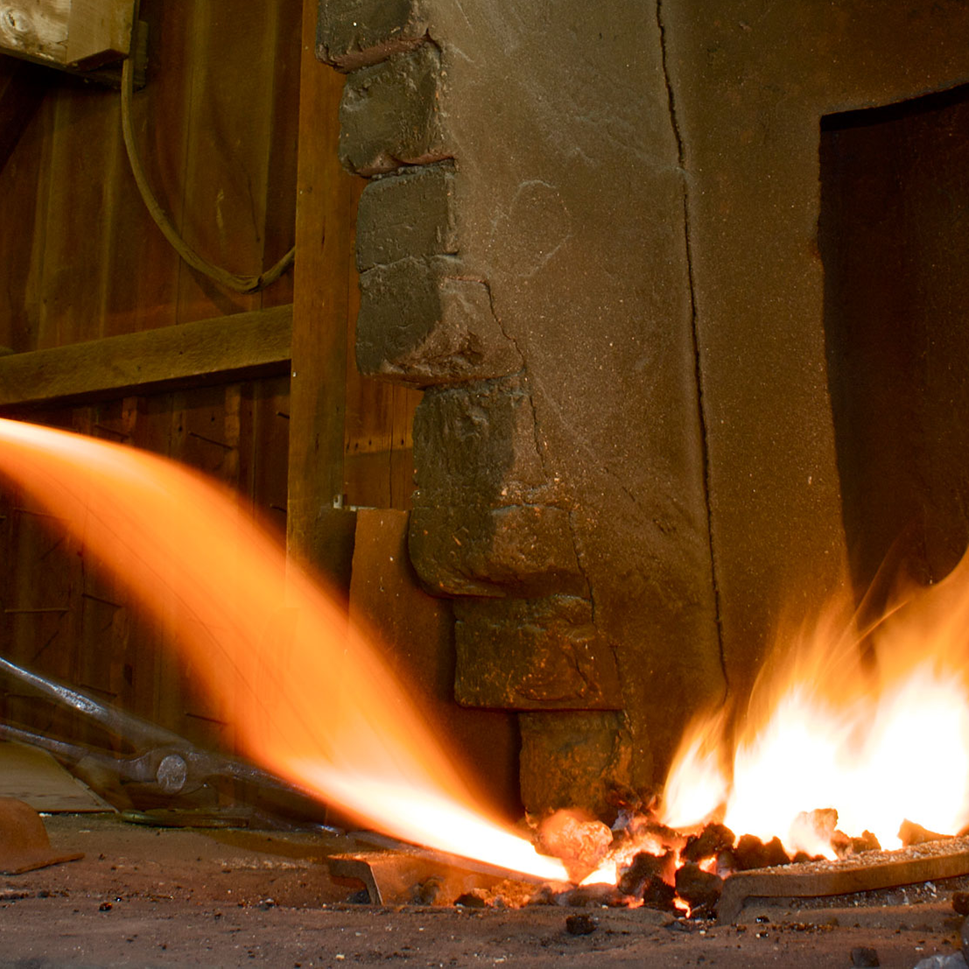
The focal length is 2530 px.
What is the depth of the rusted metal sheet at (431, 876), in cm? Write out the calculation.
Edges: (330, 873), (513, 873)
True size ≈ 9.7 cm
Apparent size = 513 − 330 = 183 px
Depth = focal length × true size / apparent size = 2530 × 9.7 / 183 = 134.1 cm
